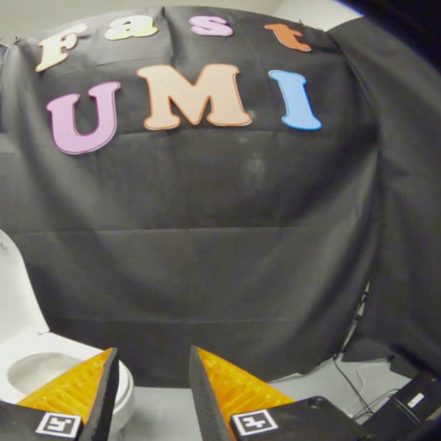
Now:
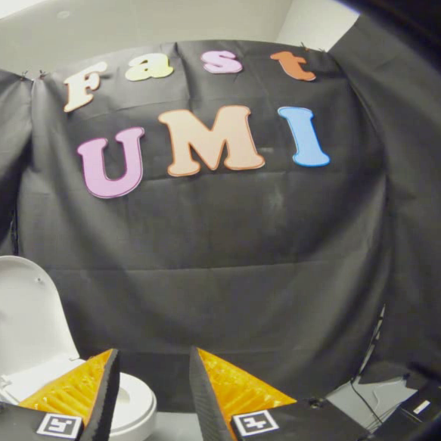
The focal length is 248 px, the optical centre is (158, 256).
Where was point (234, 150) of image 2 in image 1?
[218, 106]
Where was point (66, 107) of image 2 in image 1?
[39, 67]
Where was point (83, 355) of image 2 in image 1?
[54, 328]
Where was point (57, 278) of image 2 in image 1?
[22, 243]
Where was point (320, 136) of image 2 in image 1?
[312, 102]
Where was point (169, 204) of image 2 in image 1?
[144, 159]
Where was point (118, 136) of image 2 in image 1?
[91, 91]
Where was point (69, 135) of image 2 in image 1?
[39, 93]
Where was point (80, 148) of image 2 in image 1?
[50, 105]
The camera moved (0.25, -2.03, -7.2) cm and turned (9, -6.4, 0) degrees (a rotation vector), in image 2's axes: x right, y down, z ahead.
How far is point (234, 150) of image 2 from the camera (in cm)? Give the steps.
Same point in image 1: (218, 106)
Lens distortion: too large to triangulate
Depth by eye ≈ 72.9 cm
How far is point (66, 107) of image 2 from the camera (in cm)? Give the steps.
Same point in image 1: (39, 67)
Lens distortion: too large to triangulate
Depth by eye ≈ 90.6 cm
